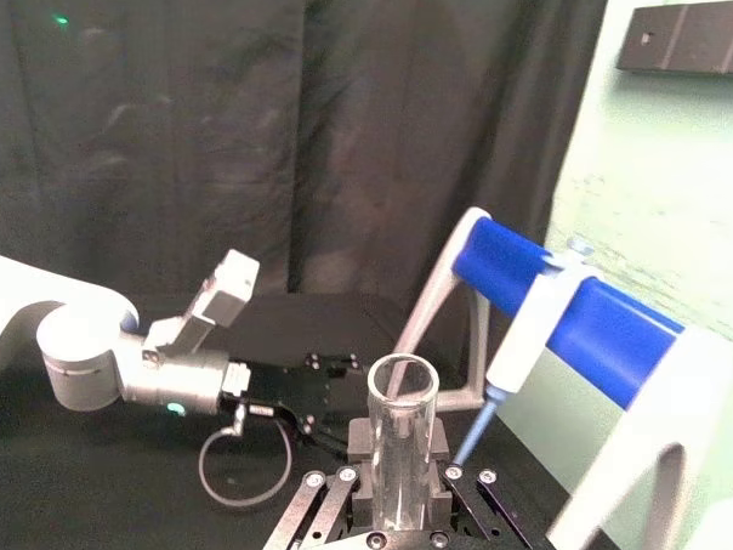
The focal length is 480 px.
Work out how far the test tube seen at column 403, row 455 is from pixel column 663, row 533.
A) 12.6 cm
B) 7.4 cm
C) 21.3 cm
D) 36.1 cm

D)

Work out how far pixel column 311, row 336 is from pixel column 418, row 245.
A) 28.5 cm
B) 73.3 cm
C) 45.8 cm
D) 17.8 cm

A)

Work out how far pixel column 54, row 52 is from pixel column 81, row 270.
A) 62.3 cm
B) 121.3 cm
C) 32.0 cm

C)

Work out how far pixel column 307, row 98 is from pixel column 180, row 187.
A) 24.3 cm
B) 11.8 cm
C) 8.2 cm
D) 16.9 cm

A)

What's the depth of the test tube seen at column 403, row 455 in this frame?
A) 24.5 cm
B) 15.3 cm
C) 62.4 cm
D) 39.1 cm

B)

